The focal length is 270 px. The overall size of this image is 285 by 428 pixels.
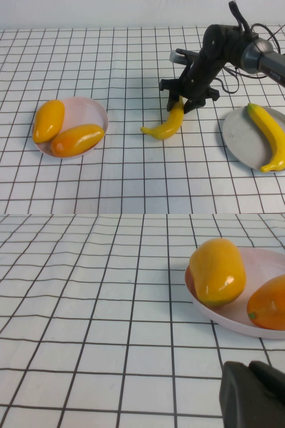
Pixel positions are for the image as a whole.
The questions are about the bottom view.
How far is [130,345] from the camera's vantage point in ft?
0.930

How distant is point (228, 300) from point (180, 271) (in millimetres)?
112

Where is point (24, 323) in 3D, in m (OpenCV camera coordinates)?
(-0.134, -0.001, 0.312)

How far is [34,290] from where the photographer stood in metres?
0.358

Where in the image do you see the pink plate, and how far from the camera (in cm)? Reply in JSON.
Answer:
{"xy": [263, 263], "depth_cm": 38.4}

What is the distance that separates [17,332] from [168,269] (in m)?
0.217

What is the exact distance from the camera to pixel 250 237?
1.491ft

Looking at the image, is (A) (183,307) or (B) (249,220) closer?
(A) (183,307)

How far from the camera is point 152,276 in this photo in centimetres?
37.8

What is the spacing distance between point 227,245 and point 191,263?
4.4 centimetres

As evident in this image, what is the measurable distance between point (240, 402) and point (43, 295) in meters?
0.319

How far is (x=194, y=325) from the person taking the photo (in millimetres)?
303

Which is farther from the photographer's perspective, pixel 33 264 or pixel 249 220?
pixel 249 220

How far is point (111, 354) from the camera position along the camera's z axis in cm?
27.4

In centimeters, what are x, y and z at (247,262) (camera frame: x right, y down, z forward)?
(15.3, -8.9, 38.8)

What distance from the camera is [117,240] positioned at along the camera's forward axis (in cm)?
45.9

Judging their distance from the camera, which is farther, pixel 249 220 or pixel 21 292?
pixel 249 220

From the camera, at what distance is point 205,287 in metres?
0.291
